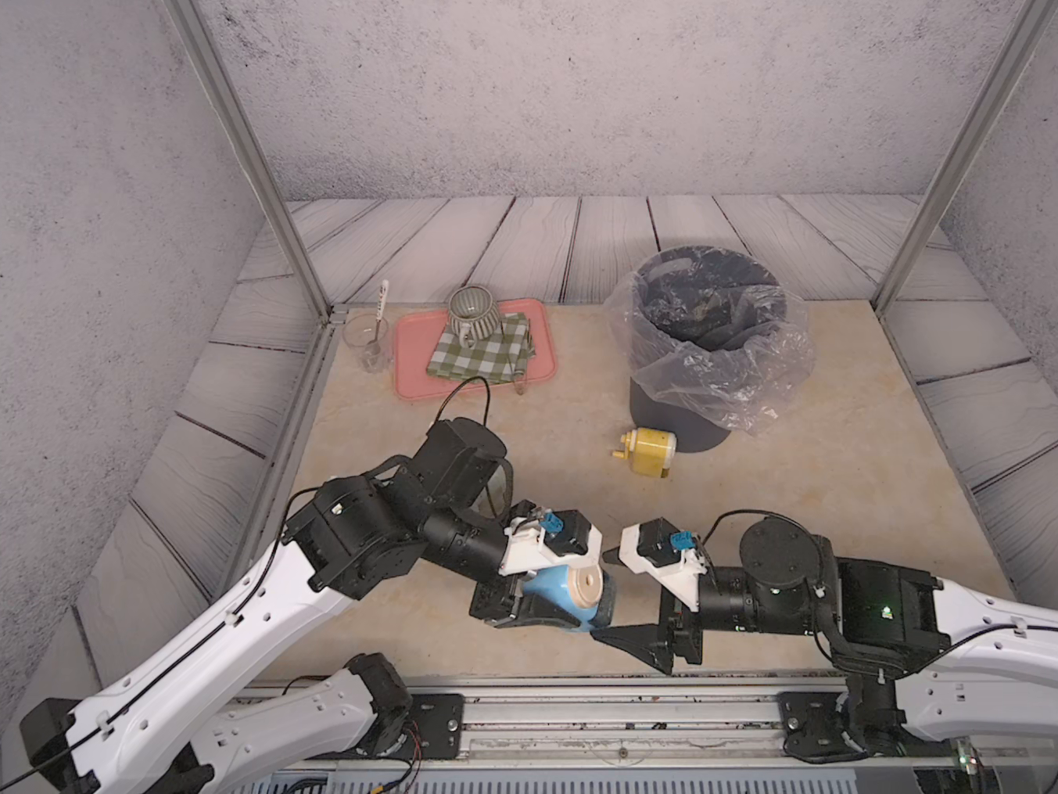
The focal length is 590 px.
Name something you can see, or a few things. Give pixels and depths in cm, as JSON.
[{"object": "blue pencil sharpener", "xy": [579, 589], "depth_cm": 55.6}, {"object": "clear plastic bin liner", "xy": [710, 325], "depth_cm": 99.1}, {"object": "clear glass with stick", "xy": [369, 332], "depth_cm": 112.6}, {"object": "dark grey trash bin", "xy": [705, 321], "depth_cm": 97.4}, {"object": "aluminium mounting rail", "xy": [427, 724], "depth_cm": 74.3}, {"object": "pink plastic tray", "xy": [417, 332], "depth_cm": 118.8}]
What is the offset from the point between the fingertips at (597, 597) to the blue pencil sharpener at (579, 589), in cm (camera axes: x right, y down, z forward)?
-2.0, -2.4, -3.9
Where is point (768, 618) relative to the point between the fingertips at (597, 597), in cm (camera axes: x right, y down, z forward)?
14.5, -1.5, -7.9
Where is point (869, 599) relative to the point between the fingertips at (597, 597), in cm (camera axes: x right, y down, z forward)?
22.2, -4.2, -10.4
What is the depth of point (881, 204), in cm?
109.1
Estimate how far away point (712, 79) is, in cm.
92.0
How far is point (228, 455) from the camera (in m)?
0.94
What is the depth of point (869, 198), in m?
1.09
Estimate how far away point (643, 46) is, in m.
0.89
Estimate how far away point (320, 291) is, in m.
1.23
